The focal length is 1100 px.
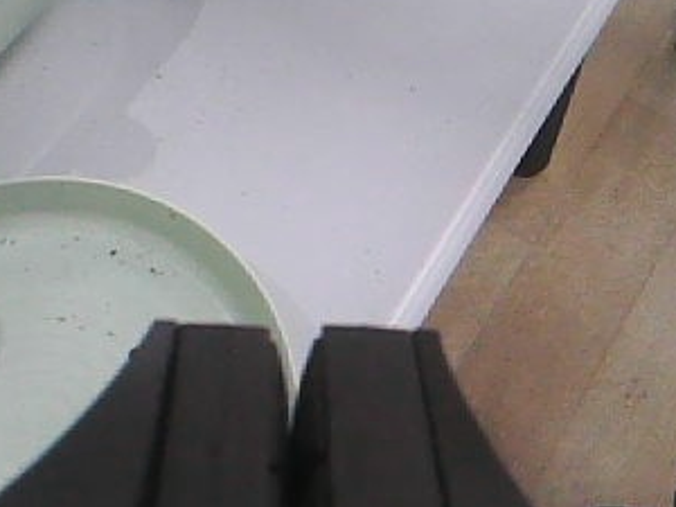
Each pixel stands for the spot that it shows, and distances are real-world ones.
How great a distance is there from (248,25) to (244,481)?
0.401 m

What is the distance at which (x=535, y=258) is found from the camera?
130.8 cm

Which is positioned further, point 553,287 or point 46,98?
point 553,287

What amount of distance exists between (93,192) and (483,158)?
15.6 cm

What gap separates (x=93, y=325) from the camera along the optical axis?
406 millimetres

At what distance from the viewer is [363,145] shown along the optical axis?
1.470 feet

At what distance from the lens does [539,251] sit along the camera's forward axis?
4.307ft

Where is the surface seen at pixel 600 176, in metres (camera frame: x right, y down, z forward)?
(0.320, -0.094, 1.359)

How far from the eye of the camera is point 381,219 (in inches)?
17.09

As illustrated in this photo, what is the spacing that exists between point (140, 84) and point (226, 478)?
38.4 cm

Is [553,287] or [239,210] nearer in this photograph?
[239,210]

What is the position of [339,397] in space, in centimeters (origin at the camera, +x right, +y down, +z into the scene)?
(0.0, 1.3, 10.0)

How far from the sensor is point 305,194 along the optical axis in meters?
0.437

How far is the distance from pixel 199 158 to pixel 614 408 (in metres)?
0.899

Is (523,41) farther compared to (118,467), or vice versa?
(523,41)

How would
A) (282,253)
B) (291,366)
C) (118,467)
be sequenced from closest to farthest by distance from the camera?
(118,467)
(291,366)
(282,253)

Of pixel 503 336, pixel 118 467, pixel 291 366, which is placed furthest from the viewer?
pixel 503 336

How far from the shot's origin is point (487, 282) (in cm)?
129.0

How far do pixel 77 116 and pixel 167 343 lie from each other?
357 mm

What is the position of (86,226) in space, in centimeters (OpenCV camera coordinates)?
(-9.6, -1.0, 41.9)

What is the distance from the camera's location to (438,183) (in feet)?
1.450

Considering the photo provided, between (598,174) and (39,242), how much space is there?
3.413 feet

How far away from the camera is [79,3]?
0.471 metres
